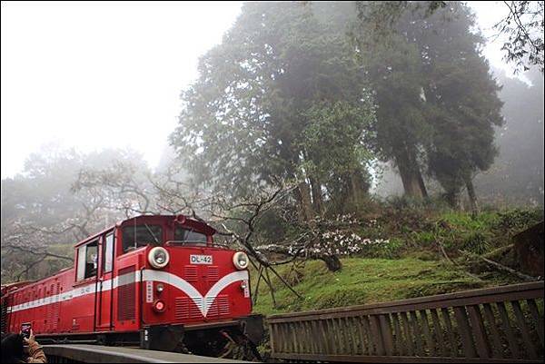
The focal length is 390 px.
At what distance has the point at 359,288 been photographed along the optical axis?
8.16 m

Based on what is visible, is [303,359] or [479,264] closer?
[303,359]

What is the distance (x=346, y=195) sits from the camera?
15.5 m

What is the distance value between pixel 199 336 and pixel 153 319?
782mm

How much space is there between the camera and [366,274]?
9398 mm

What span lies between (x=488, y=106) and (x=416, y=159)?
4.08 metres

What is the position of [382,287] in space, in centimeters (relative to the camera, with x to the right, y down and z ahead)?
(220, 210, 782)

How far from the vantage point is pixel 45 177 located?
131 ft

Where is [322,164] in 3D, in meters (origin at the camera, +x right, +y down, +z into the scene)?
(1.79, -0.61, 13.97)

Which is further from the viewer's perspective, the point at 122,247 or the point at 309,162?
the point at 309,162

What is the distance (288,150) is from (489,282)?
10271mm

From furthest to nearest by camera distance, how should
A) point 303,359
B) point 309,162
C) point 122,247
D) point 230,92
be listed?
point 230,92 > point 309,162 > point 122,247 > point 303,359

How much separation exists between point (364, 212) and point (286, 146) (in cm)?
407

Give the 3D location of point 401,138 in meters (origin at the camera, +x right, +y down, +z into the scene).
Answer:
(6.07, -2.04, 18.42)

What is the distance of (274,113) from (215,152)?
9.01 feet

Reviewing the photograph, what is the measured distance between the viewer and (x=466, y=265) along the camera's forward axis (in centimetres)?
779

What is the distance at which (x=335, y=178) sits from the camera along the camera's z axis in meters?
14.6

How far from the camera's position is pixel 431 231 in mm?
13414

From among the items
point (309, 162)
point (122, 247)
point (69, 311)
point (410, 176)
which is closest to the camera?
point (122, 247)

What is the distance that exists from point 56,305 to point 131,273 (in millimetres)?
3909

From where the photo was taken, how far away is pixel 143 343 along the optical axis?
5.41 m

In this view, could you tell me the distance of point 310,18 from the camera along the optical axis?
16656 millimetres
